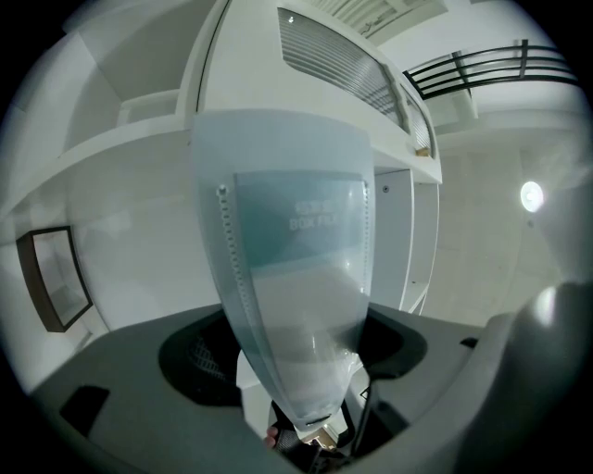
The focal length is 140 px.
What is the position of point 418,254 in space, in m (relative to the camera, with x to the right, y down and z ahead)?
(0.479, 0.073, 0.449)

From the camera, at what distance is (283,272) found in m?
0.07

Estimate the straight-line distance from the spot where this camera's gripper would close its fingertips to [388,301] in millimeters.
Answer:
309

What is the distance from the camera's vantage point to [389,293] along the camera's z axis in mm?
292

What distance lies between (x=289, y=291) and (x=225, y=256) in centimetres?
3.6

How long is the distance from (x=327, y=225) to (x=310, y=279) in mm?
30

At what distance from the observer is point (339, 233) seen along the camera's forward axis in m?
0.07

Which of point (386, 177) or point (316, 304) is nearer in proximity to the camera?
point (316, 304)

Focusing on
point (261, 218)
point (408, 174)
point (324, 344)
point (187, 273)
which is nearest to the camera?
point (261, 218)

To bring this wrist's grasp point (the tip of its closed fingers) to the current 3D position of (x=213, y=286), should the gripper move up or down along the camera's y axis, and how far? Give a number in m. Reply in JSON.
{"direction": "down", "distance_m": 0.066}

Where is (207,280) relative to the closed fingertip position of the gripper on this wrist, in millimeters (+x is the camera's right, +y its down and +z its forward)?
(-213, 51, 170)

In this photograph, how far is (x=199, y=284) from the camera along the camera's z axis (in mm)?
271

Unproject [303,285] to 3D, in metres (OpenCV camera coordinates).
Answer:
(0.003, 0.027, 0.072)

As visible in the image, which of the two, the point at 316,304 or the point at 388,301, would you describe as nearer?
the point at 316,304

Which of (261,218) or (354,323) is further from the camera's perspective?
(354,323)

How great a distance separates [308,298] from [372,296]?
0.36m

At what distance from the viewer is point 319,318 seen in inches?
3.04

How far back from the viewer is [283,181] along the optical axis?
61 mm

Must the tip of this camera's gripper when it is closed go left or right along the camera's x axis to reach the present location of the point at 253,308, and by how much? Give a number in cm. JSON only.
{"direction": "left", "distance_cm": 3.1}

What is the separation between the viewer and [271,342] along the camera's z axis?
0.07m

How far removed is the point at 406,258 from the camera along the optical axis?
0.25 meters

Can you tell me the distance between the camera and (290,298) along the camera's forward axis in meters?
0.07

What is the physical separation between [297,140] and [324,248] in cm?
5.6

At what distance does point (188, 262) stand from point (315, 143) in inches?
12.77

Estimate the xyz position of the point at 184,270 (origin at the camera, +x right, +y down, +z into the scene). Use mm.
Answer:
(-241, 76, 250)

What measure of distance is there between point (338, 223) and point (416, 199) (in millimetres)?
567

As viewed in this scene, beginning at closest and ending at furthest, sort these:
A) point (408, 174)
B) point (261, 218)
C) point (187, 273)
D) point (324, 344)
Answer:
point (261, 218), point (324, 344), point (408, 174), point (187, 273)
